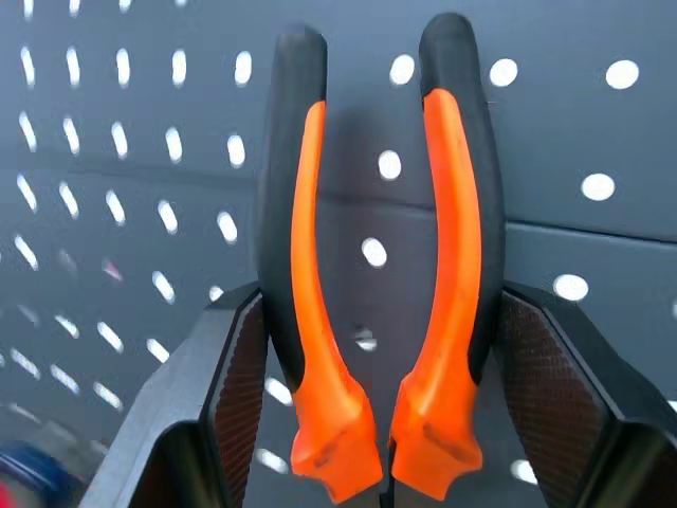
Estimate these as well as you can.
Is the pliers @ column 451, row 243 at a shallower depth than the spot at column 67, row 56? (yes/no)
Yes
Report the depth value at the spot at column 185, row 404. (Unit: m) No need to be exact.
It's roughly 0.06 m from the lens.
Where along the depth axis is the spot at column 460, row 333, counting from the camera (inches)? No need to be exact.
Roughly 3 in from the viewpoint.
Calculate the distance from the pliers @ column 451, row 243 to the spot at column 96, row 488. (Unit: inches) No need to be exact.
Estimated: 3 in.
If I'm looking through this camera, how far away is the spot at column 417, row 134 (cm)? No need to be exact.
The spot at column 417, row 134 sits about 11 cm away.
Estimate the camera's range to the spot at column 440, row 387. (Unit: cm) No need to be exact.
The camera is 8 cm from the spot at column 440, row 387.
